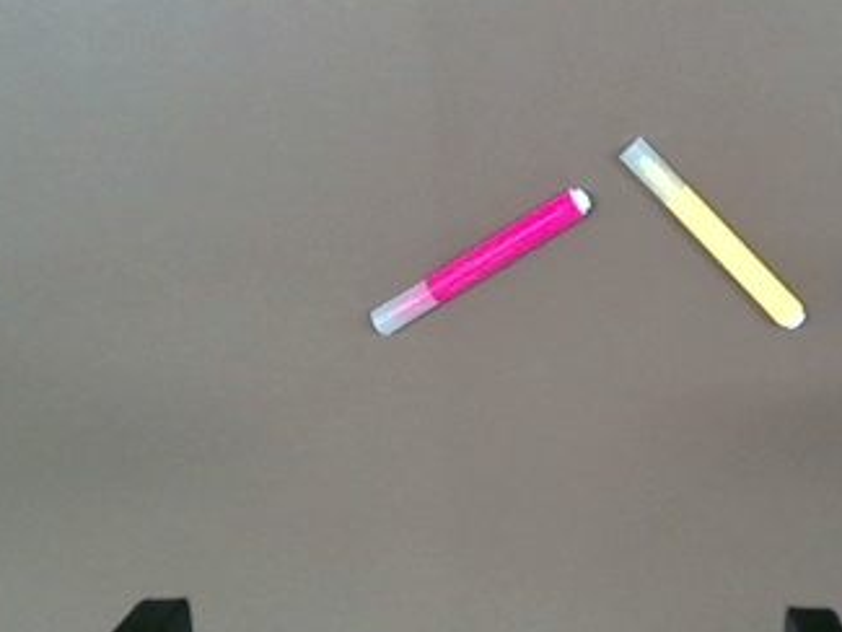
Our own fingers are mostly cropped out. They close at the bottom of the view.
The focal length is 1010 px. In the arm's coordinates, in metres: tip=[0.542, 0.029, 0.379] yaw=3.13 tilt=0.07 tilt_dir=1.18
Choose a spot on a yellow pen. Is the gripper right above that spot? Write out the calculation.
Yellow pen: at (641, 156)
Where the gripper would land: (555, 242)
Error right in the image ≈ 0.045 m
Error up in the image ≈ 0.047 m
Image right, in the arm's axes = (cos(yaw), sin(yaw)) = (cos(3.13), sin(3.13)) = (-1.000, 0.012)
Image up, in the arm's axes = (-sin(yaw), cos(yaw)) = (-0.012, -1.000)
Move = error right × image right + error up × image up = 0.045 × (-1.000, 0.012) + 0.047 × (-0.012, -1.000) = (-0.046, -0.046) m
Target = tip + move = (0.542, 0.029) + (-0.046, -0.046) = (0.496, -0.017) m
Distance to move = √((-0.046)² + (-0.046)²) = 0.065 m
Lined up (within 0.02 m)? 0.065 ≥ 0.02, so no
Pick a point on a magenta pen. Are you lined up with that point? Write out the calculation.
Magenta pen: at (560, 213)
Where the gripper would land: (555, 242)
Error right in the image ≈ 0.003 m
Error up in the image ≈ 0.016 m
Image right, in the arm's axes = (cos(yaw), sin(yaw)) = (cos(3.13), sin(3.13)) = (-1.000, 0.012)
Image up, in the arm's axes = (-sin(yaw), cos(yaw)) = (-0.012, -1.000)
Move = error right × image right + error up × image up = 0.003 × (-1.000, 0.012) + 0.016 × (-0.012, -1.000) = (-0.003, -0.016) m
Target = tip + move = (0.542, 0.029) + (-0.003, -0.016) = (0.539, 0.013) m
Distance to move = √((-0.003)² + (-0.016)²) = 0.016 m
Lined up (within 0.02 m)? 0.016 < 0.02, so yes
